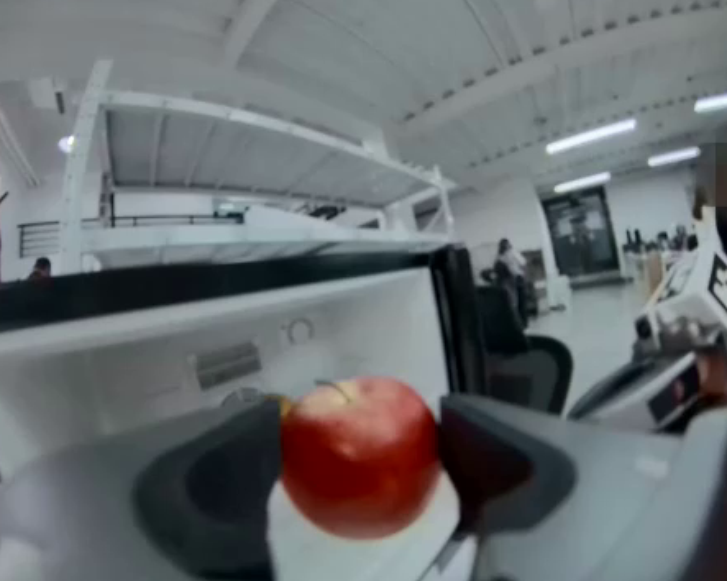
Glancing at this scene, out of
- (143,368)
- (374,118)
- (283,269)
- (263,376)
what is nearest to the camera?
(283,269)

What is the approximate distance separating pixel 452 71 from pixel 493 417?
259.2 cm

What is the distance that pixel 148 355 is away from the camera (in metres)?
0.229

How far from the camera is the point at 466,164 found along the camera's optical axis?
11.776 feet

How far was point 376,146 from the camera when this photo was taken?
7.021 ft

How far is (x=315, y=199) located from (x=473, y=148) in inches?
111.40

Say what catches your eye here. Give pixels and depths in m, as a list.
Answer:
- apple [360, 453]: 0.075 m

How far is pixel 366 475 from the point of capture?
73mm

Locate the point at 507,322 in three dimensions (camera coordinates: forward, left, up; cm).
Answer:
(49.8, -31.5, -7.2)

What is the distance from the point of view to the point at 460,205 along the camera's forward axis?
4784 millimetres

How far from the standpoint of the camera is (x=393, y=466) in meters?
0.074

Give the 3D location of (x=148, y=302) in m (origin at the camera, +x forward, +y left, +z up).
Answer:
(0.098, 0.104, -0.007)

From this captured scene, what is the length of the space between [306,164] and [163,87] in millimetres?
1163

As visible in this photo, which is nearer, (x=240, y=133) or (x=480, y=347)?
(x=480, y=347)

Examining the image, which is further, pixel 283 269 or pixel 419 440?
pixel 283 269

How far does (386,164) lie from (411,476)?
1383 mm

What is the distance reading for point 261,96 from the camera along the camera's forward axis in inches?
53.21

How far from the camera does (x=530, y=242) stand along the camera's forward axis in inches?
159.54
